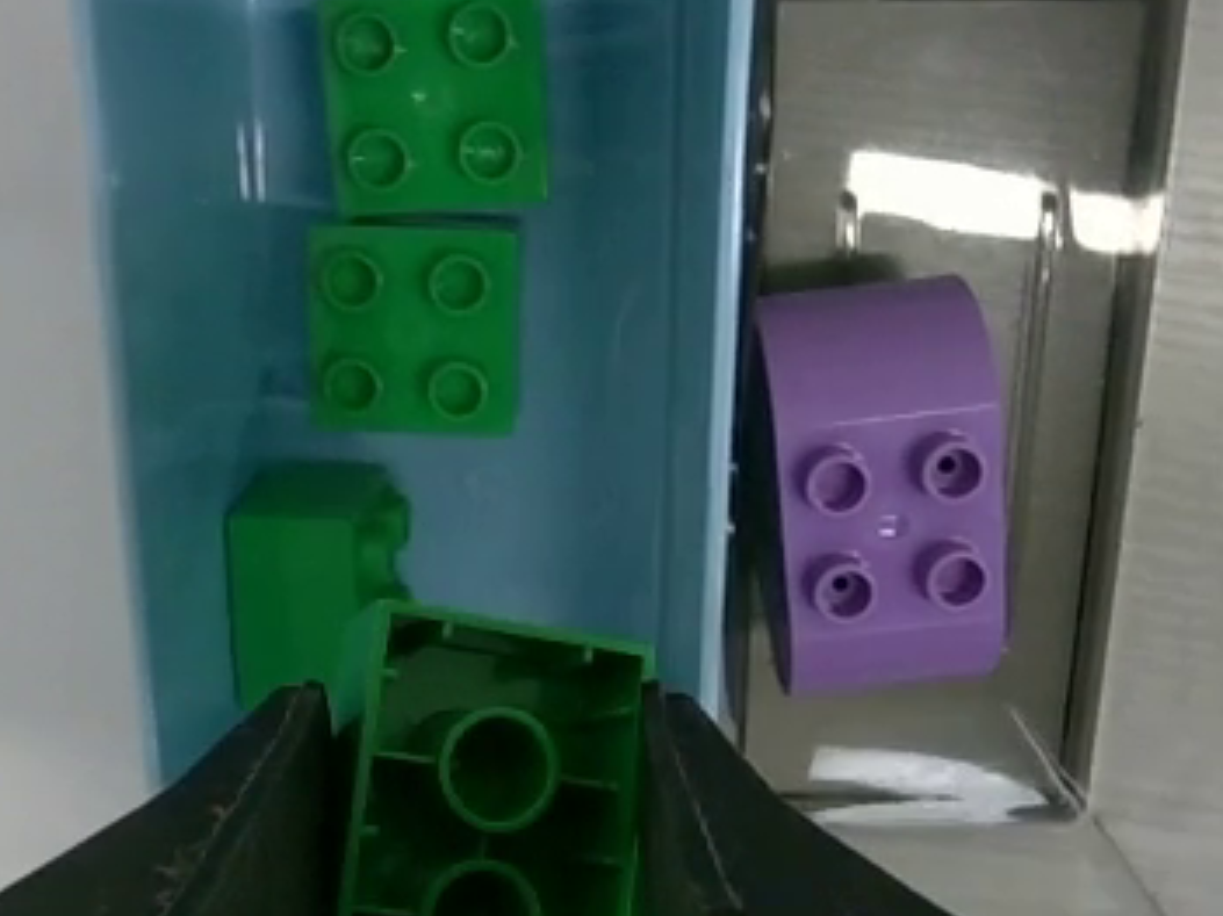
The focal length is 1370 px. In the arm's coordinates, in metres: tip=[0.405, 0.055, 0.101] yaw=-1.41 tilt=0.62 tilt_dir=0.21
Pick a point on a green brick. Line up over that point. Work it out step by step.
Green brick: pixel (437, 71)
Where the gripper would land: (484, 715)
Gap right in the image ≈ -0.011 m
Gap up in the image ≈ 0.073 m
Image right, in the arm's axes = (cos(yaw), sin(yaw)) = (cos(-1.41), sin(-1.41)) = (0.160, -0.987)
Image up, in the arm's axes = (-sin(yaw), cos(yaw)) = (0.987, 0.160)
Move = gap right * image right + gap up * image up = -0.011 * (0.160, -0.987) + 0.073 * (0.987, 0.160) = (0.070, 0.023) m
Goal = tip + move = (0.405, 0.055) + (0.070, 0.023) = (0.475, 0.078) m
Distance to move = sqrt(0.070^2 + 0.023^2) = 0.074 m
Already lined up (within 0.02 m)? 0.074 >= 0.02, so no
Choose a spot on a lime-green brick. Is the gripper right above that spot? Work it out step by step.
Lime-green brick: pixel (318, 527)
Where the gripper would land: (484, 715)
Gap right in the image ≈ -0.029 m
Gap up in the image ≈ 0.007 m
Image right, in the arm's axes = (cos(yaw), sin(yaw)) = (cos(-1.41), sin(-1.41)) = (0.160, -0.987)
Image up, in the arm's axes = (-sin(yaw), cos(yaw)) = (0.987, 0.160)
Move = gap right * image right + gap up * image up = -0.029 * (0.160, -0.987) + 0.007 * (0.987, 0.160) = (0.002, 0.030) m
Goal = tip + move = (0.405, 0.055) + (0.002, 0.030) = (0.407, 0.085) m
Distance to move = sqrt(0.002^2 + 0.030^2) = 0.030 m
Lined up (within 0.02 m)? 0.030 >= 0.02, so no
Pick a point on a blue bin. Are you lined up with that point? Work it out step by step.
Blue bin: pixel (583, 524)
Where the gripper would land: (484, 715)
Gap right in the image ≈ 0.011 m
Gap up in the image ≈ 0.000 m
Image right, in the arm's axes = (cos(yaw), sin(yaw)) = (cos(-1.41), sin(-1.41)) = (0.160, -0.987)
Image up, in the arm's axes = (-sin(yaw), cos(yaw)) = (0.987, 0.160)
Move = gap right * image right + gap up * image up = 0.011 * (0.160, -0.987) + 0.000 * (0.987, 0.160) = (0.002, -0.011) m
Goal = tip + move = (0.405, 0.055) + (0.002, -0.011) = (0.407, 0.044) m
Distance to move = sqrt(0.002^2 + (-0.011)^2) = 0.011 m
Lined up (within 0.02 m)? 0.011 < 0.02, so yes
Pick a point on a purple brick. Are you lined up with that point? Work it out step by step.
Purple brick: pixel (886, 576)
Where the gripper would land: (484, 715)
Gap right in the image ≈ 0.055 m
Gap up in the image ≈ 0.001 m
Image right, in the arm's axes = (cos(yaw), sin(yaw)) = (cos(-1.41), sin(-1.41)) = (0.160, -0.987)
Image up, in the arm's axes = (-sin(yaw), cos(yaw)) = (0.987, 0.160)
Move = gap right * image right + gap up * image up = 0.055 * (0.160, -0.987) + 0.001 * (0.987, 0.160) = (0.010, -0.054) m
Goal = tip + move = (0.405, 0.055) + (0.010, -0.054) = (0.415, 0.001) m
Distance to move = sqrt(0.010^2 + (-0.054)^2) = 0.055 m
Lined up (within 0.02 m)? 0.055 >= 0.02, so no
